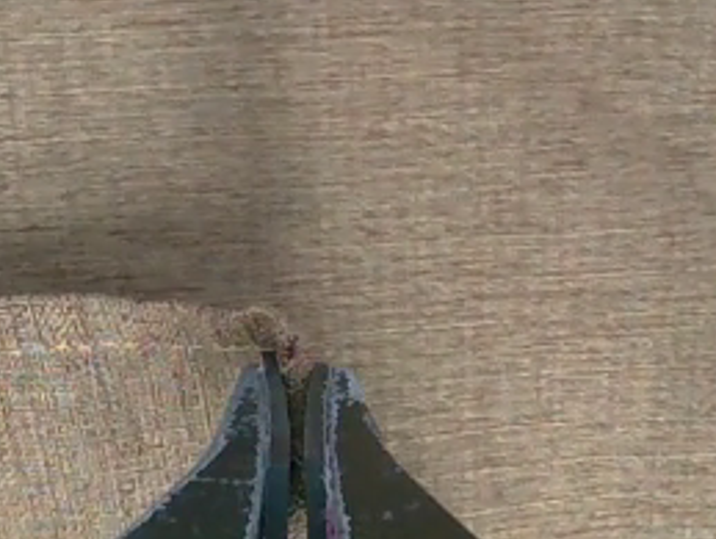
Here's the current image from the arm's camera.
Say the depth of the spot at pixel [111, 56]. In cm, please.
About 16.2cm.
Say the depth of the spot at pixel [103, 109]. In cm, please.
About 16.3cm.
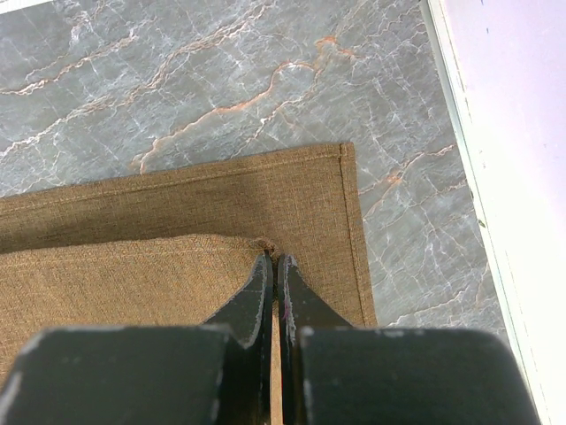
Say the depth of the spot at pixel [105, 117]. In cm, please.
About 21.1cm.
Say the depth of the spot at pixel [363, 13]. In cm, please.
About 23.1cm.
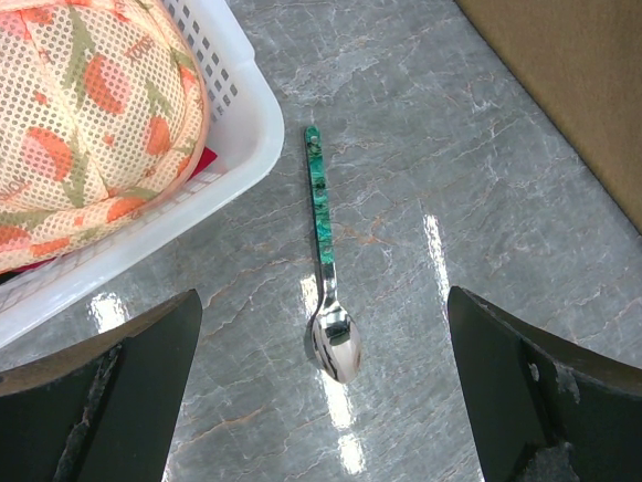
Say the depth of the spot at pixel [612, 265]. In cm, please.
About 48.1cm.
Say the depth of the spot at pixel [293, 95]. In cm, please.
About 36.9cm.
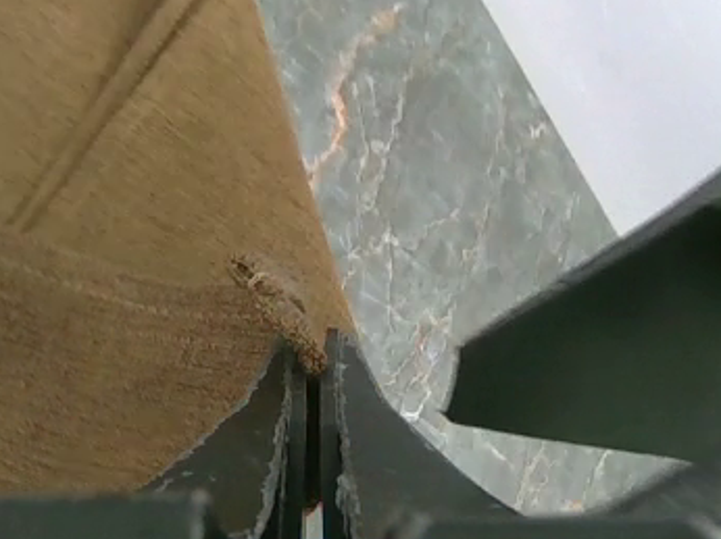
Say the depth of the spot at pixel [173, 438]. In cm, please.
About 24.1cm.
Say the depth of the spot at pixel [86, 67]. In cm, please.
About 29.0cm.
